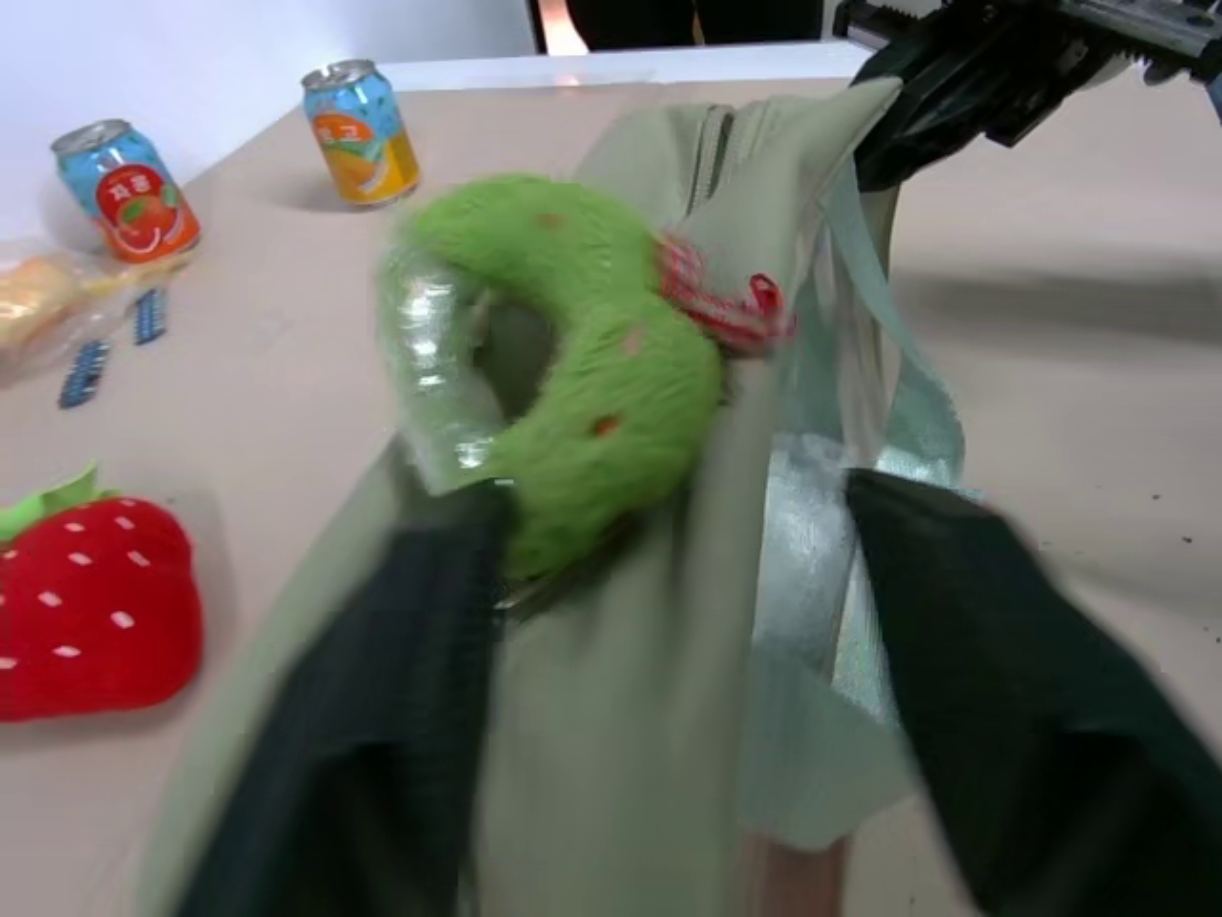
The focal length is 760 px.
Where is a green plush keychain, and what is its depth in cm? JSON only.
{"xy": [608, 440], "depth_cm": 11.0}
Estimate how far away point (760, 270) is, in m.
0.135
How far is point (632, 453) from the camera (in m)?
0.110
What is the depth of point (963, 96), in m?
0.218
